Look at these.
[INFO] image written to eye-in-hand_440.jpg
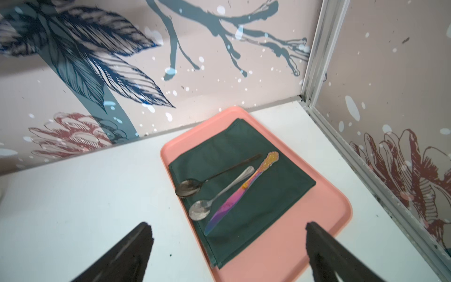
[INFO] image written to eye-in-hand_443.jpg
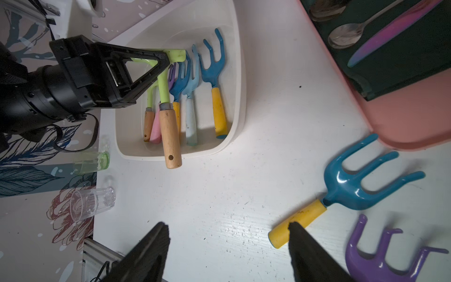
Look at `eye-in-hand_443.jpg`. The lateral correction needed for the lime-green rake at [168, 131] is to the left.
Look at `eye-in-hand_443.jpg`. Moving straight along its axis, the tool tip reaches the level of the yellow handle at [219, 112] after 24.7 cm.
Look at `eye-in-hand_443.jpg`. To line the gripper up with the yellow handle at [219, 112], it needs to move 1.6 cm left.
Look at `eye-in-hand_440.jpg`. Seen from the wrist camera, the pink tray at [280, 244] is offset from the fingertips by 9.3 cm right.
